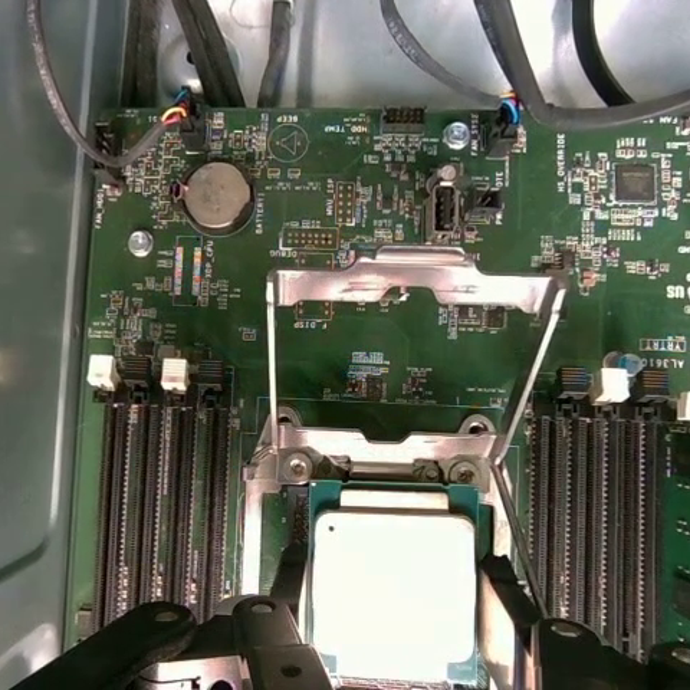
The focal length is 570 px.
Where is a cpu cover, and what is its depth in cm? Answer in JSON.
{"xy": [417, 283], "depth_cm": 11.7}
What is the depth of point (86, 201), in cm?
17.3
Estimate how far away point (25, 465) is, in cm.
14.7
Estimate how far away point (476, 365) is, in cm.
16.4
